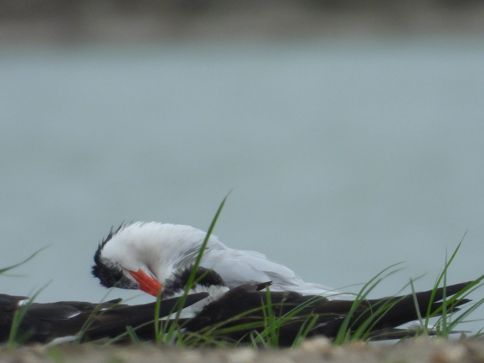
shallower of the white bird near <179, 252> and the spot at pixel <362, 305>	spot at pixel <362, 305>
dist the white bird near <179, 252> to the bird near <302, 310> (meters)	0.37
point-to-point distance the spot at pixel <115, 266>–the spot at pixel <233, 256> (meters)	0.30
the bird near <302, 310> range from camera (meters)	1.18
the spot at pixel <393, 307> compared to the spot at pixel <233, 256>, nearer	spot at pixel <393, 307>
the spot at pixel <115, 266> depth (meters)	1.61
